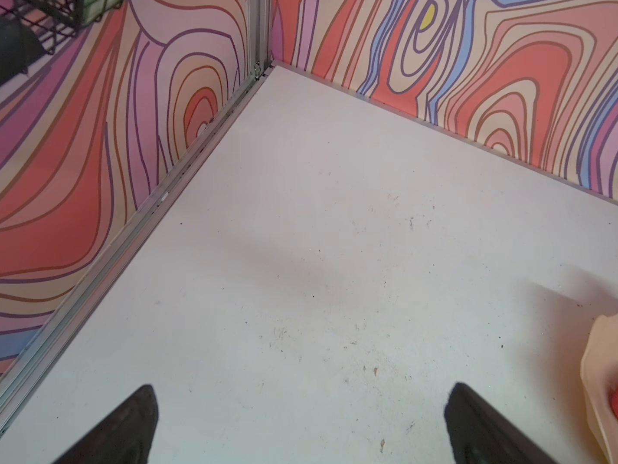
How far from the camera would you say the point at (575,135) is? 19.9 inches.
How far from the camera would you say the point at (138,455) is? 3.2 inches.
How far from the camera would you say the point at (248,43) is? 21.4 inches.
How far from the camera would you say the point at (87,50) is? 10.5 inches.
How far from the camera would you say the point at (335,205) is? 16.6 inches.
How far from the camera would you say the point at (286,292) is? 13.8 inches.
